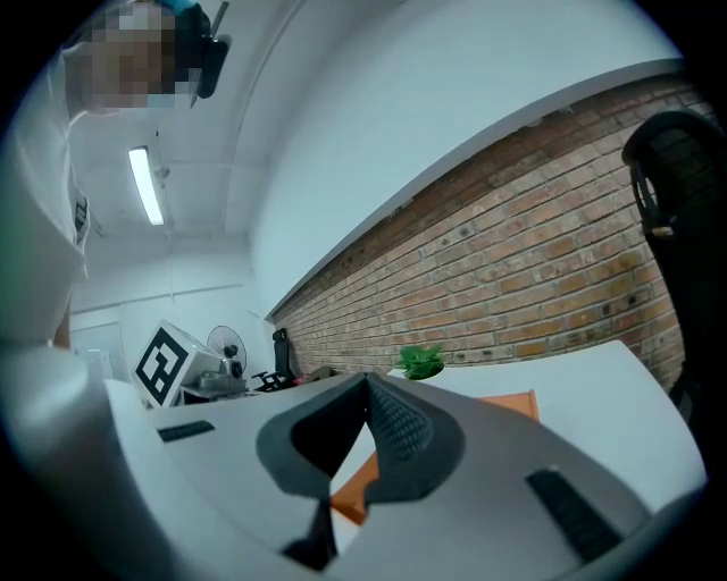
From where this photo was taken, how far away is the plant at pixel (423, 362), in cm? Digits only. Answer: 38.1
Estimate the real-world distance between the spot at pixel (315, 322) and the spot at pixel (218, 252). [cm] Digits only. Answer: 262.9
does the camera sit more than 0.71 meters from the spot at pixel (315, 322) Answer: Yes.
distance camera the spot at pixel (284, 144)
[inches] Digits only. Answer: 53.0
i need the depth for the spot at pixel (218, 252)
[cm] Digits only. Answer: 253.8
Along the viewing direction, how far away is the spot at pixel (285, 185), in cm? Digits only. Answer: 136.8
